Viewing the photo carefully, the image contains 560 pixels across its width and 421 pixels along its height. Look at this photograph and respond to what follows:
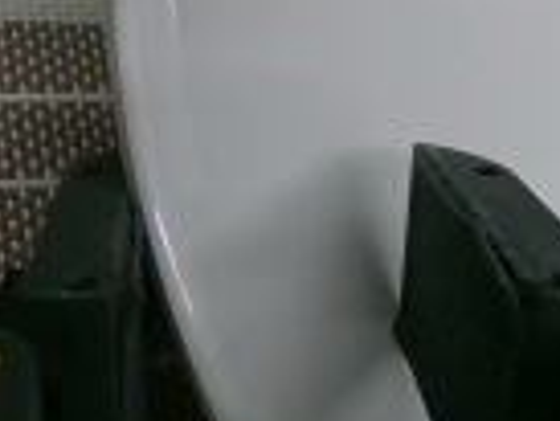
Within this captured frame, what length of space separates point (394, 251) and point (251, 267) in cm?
1.7

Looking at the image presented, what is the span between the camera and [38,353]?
7.3cm

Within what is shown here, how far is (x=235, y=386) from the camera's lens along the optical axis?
8.9 centimetres

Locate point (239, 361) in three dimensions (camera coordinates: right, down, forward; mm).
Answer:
(-4, 15, 90)

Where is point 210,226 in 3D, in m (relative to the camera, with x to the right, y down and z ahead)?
(-0.007, 0.002, 0.093)

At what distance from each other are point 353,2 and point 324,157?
0.019 m

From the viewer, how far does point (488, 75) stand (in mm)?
120

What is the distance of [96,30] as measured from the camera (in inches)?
5.07

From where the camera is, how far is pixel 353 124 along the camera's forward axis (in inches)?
4.02

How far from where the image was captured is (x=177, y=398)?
102mm

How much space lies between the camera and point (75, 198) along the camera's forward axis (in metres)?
0.089

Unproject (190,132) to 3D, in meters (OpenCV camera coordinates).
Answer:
(-0.010, -0.008, 0.093)

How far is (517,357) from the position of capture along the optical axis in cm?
7.5

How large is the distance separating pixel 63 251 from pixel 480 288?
37mm

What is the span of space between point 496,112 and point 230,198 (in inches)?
1.75

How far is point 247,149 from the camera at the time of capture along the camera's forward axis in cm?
9.5
